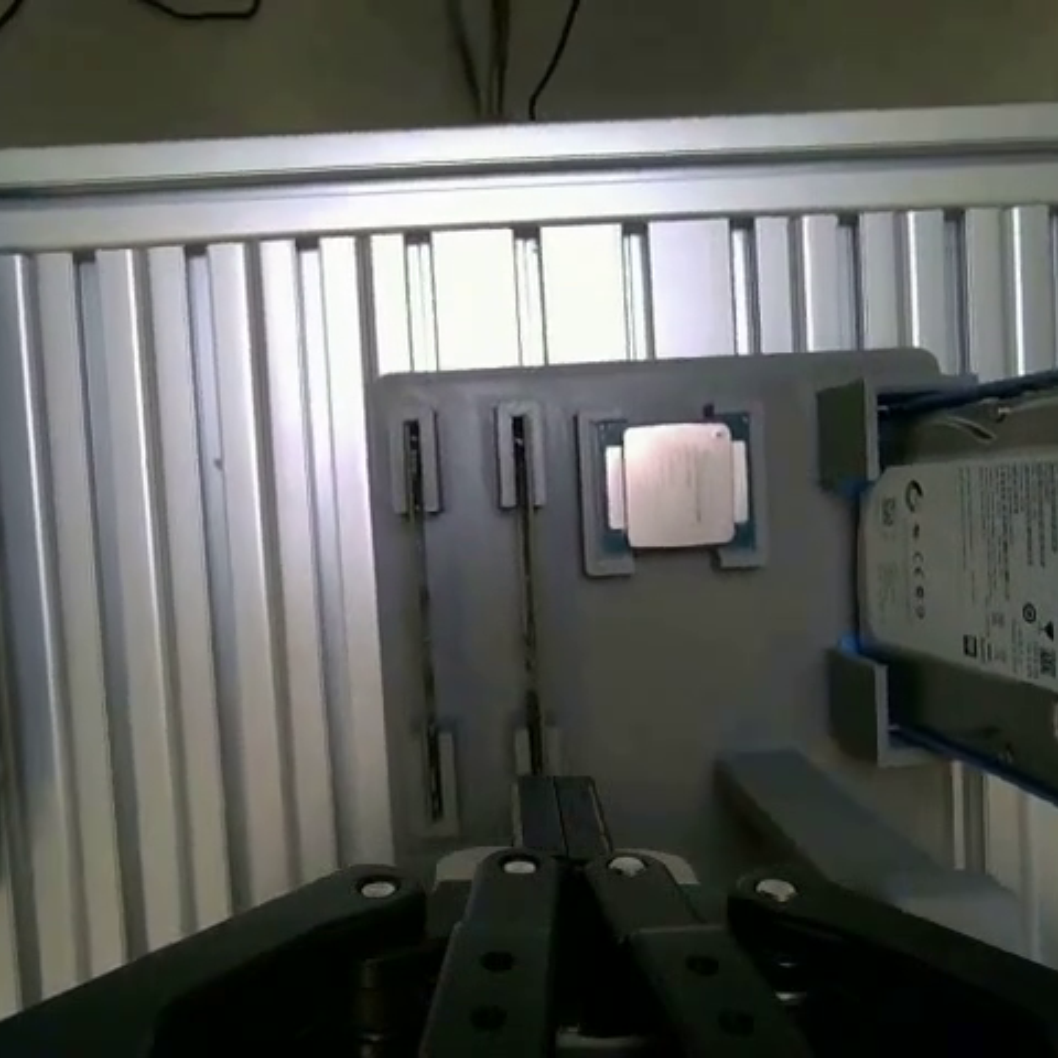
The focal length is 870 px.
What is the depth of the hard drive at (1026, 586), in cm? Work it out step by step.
Real span ≈ 10.2 cm
Endpoints: (1026, 393), (1026, 783)
Span in pixels = 783 − 393 = 390 px
Distance = focal length × real span / span in pixels = 870 × 10.2 / 390 = 22.8 cm
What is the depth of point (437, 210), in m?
0.315
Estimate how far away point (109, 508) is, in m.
0.319
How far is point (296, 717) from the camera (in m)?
0.321
